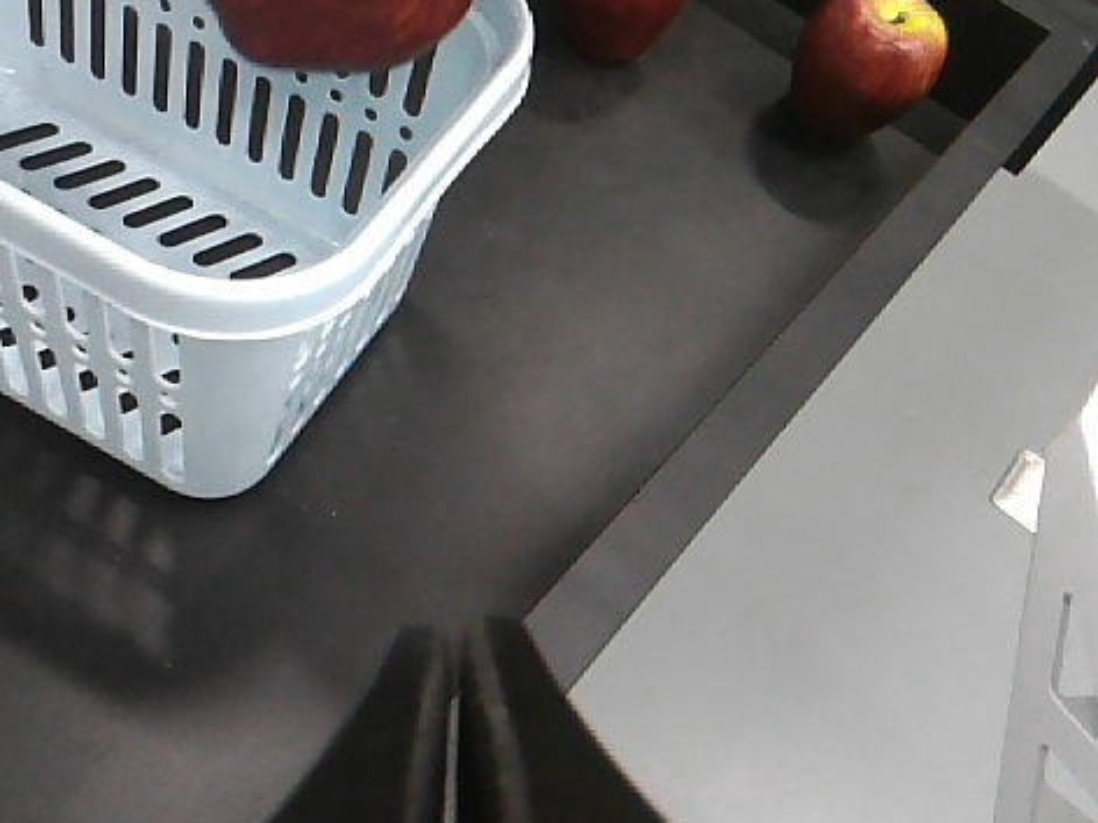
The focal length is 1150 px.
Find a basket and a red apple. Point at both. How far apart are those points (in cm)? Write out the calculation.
Basket: at (10, 142), depth ≈ 51.8 cm
Red apple: at (873, 45), depth ≈ 58.8 cm
Offset in the image plane ≈ 41.4 cm
Depth offset = 58.8 − 51.8 = 7.0 cm
Distance = √(offset in the image plane² + depth offset²) = √(41.4² + 7.0²) = 42.0 cm
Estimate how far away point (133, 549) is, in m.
0.429
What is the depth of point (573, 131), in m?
0.615
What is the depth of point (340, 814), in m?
0.080
